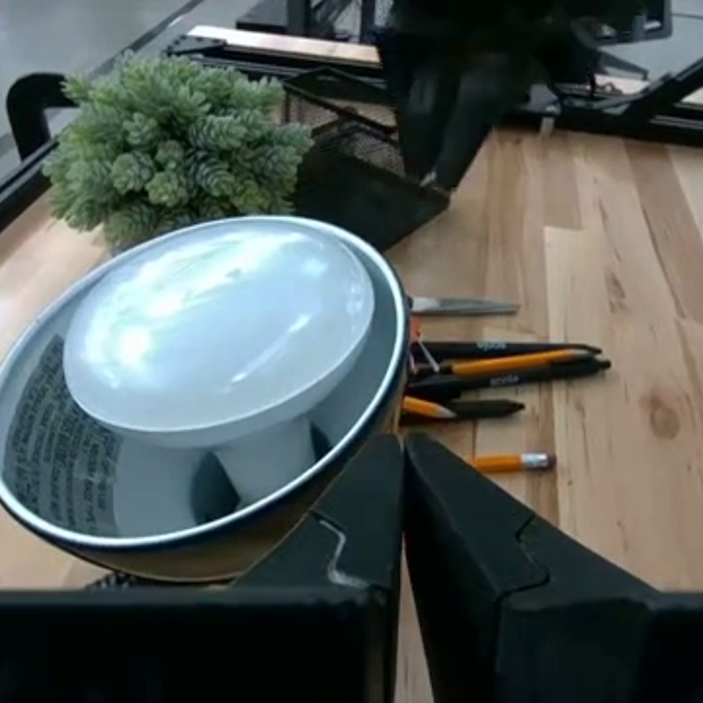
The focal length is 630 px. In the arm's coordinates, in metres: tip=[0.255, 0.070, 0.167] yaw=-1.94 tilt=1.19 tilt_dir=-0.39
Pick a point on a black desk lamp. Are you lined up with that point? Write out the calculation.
Black desk lamp: pixel (206, 372)
Spot straight below the gripper: below the image
Gap right in the image ≈ -0.047 m
Gap up in the image ≈ 0.053 m
Image right, in the arm's axes = (cos(yaw), sin(yaw)) = (cos(-1.94), sin(-1.94)) = (-0.361, -0.933)
Image up, in the arm's axes = (-sin(yaw), cos(yaw)) = (0.933, -0.361)
Move = gap right × image right + gap up × image up = -0.047 × (-0.361, -0.933) + 0.053 × (0.933, -0.361) = (0.066, 0.025) m
Target = tip + move = (0.255, 0.070) + (0.066, 0.025) = (0.321, 0.095) m
Distance to move = √(0.066² + 0.025²) = 0.071 m
Lined up (within 0.02 m)? 0.071 ≥ 0.02, so no
